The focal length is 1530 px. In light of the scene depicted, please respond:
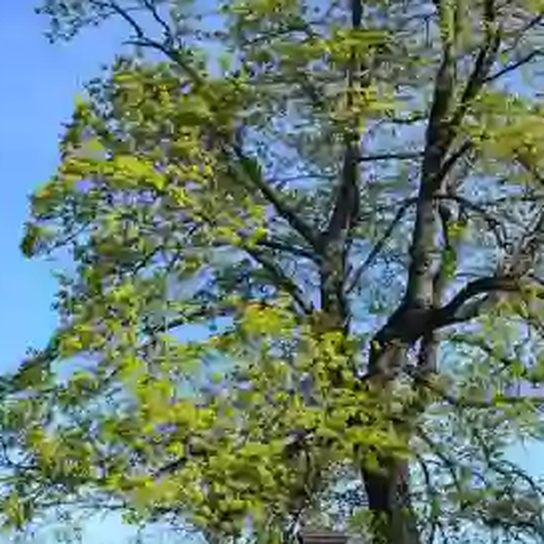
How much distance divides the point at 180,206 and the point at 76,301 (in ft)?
6.19

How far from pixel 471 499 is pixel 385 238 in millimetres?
4207

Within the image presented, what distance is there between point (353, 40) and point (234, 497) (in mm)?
6694

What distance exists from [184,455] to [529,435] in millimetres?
6161

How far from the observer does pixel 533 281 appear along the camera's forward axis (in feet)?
72.5

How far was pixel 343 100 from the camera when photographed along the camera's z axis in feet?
71.3

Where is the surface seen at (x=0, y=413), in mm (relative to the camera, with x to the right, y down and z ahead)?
(-3427, 1791, 19599)

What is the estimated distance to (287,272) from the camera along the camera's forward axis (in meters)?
23.7

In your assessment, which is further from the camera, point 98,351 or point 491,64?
point 491,64

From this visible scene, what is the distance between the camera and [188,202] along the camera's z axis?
20.4m

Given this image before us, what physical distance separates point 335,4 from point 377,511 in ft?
24.5

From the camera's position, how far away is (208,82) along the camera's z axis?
2202 centimetres

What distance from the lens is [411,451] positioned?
21792 mm

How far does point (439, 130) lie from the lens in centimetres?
2293

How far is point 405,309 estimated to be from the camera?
23.1m

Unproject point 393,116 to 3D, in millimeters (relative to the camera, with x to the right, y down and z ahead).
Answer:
(1765, -2259, 22165)

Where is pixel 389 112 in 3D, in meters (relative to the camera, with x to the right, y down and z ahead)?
(1.68, -2.28, 21.86)

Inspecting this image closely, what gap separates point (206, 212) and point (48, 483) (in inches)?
168

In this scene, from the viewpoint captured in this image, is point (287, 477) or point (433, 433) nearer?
point (287, 477)

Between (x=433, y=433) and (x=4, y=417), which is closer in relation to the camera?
(x=4, y=417)

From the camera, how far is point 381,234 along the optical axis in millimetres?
24174
